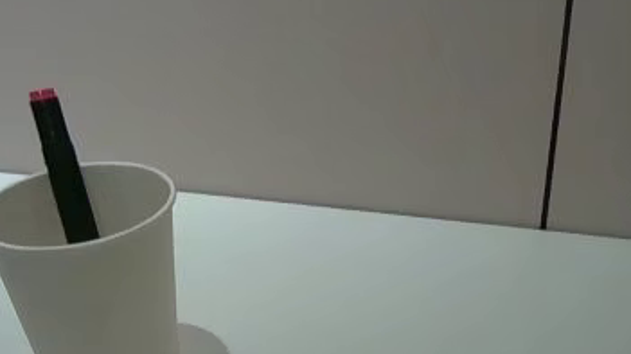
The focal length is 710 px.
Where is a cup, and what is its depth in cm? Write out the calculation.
Location: (88, 293)
Opposite edges: (9, 297), (174, 294)
Apparent size = √((174 - 9)² + (297 - 294)²) = 165 px
Real size ≈ 7.3 cm
Depth = focal length × real size / apparent size = 710 × 7.3 / 165 = 31.4 cm
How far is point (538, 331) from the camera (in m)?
0.421
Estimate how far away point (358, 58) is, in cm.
50.0
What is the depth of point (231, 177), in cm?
57.5
